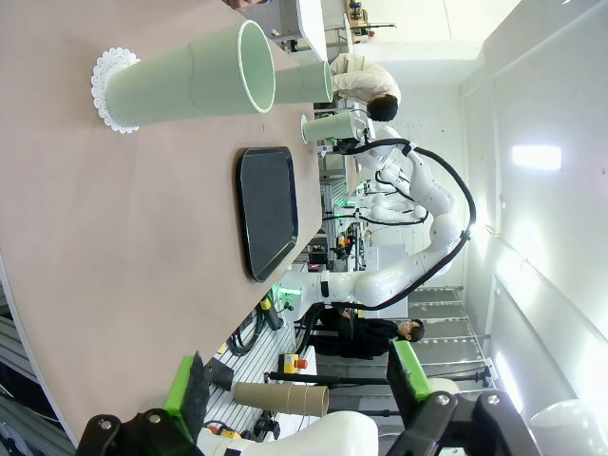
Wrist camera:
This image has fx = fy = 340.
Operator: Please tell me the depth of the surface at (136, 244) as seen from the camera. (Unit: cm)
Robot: 34.7 cm
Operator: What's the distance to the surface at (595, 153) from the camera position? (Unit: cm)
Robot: 180.9 cm
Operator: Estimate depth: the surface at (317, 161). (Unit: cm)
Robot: 114.9 cm
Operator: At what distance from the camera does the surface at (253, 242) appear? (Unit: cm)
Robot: 64.2 cm
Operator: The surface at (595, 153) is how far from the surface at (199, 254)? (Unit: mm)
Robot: 2697 mm
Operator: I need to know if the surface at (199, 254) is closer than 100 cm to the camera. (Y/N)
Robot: Y
